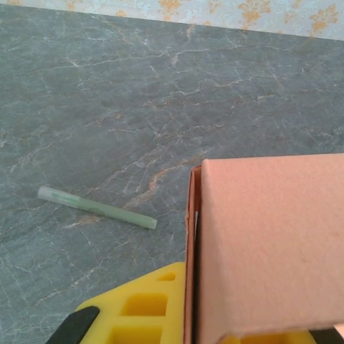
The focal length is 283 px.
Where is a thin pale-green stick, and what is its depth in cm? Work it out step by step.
Location: (97, 206)
Opposite edges: (37, 190), (156, 224)
Size in pixels = √((156 − 37)² + (224 − 190)²) = 124 px
True size ≈ 12.1 cm
Distance from the camera = focal length × true size / size in pixels = 283 × 12.1 / 124 = 27.6 cm
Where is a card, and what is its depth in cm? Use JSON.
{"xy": [312, 244], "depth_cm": 4.7}
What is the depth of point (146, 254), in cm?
28.3
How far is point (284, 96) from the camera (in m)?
0.44
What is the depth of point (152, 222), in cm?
29.2
